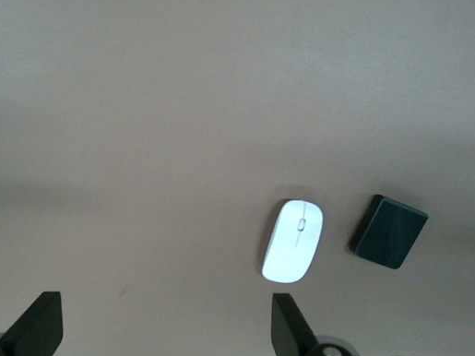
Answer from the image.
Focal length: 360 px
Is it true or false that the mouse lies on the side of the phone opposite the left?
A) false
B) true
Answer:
A)
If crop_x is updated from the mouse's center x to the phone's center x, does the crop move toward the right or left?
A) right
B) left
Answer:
A)
